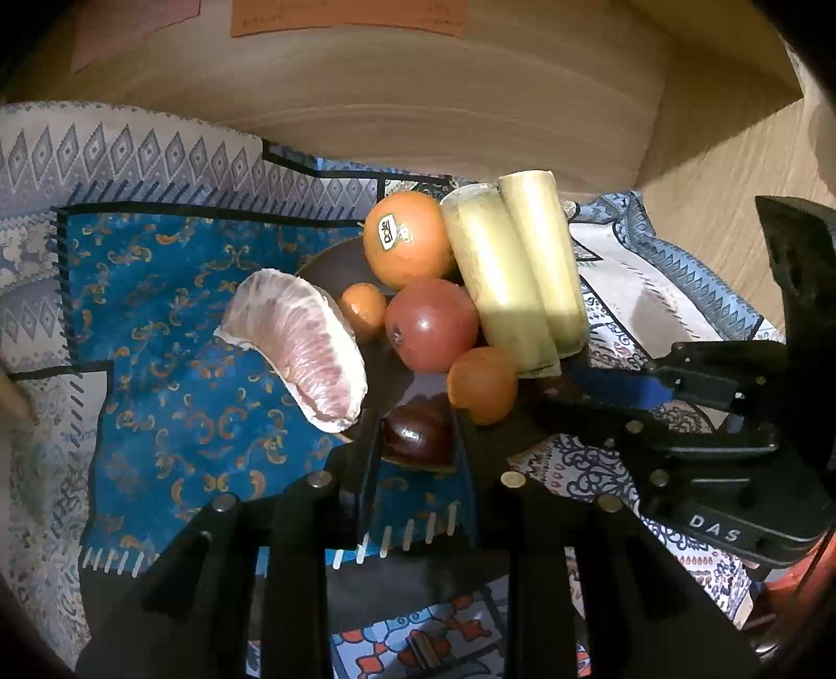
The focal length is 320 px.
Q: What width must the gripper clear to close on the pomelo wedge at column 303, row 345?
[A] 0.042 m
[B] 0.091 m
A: A
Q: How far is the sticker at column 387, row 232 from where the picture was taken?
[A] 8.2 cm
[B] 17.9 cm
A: B
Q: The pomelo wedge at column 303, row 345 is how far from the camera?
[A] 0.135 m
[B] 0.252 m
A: A
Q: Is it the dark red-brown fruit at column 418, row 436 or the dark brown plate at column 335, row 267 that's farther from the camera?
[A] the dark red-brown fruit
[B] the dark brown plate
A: B
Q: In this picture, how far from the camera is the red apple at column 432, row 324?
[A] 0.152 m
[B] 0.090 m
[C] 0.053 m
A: A
